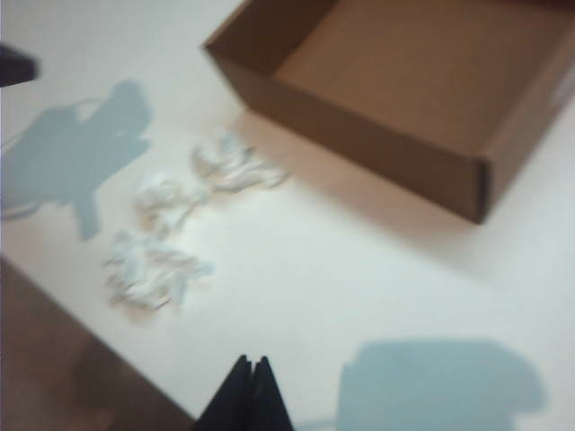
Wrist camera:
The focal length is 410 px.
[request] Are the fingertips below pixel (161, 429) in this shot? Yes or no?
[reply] no
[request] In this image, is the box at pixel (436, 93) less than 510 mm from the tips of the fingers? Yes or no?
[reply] yes
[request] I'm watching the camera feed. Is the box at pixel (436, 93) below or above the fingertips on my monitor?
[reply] above
